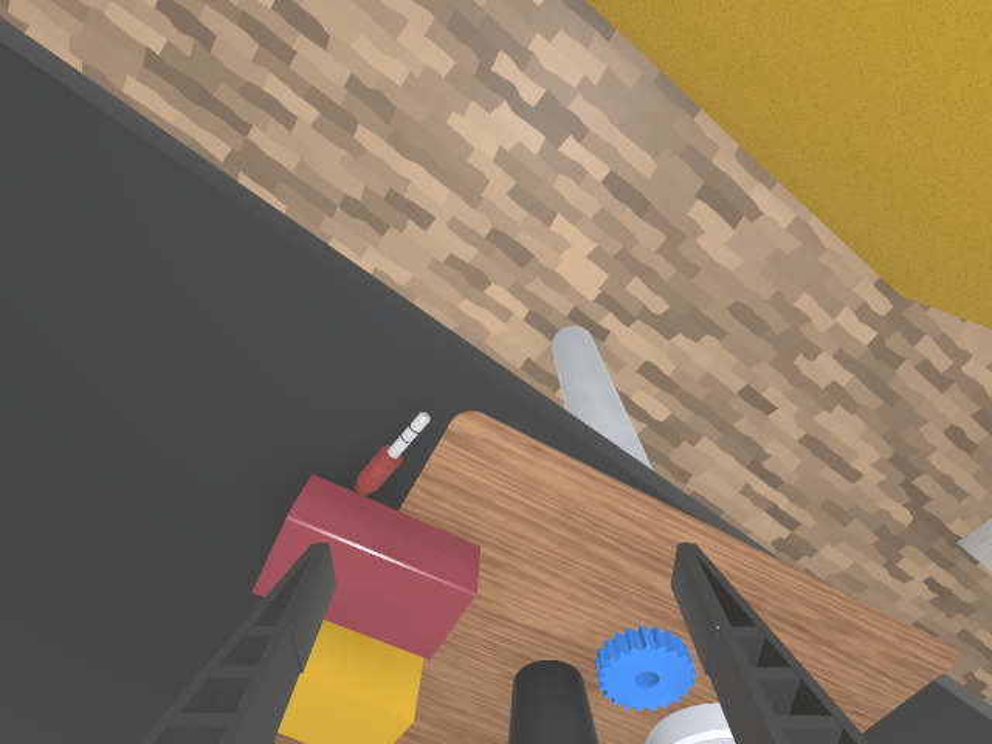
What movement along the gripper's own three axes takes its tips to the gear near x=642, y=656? 8.5 cm right / 18.2 cm down / 11.7 cm forward
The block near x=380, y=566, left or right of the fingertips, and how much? 6.0 cm left
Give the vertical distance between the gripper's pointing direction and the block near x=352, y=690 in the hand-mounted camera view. 16.2 cm down
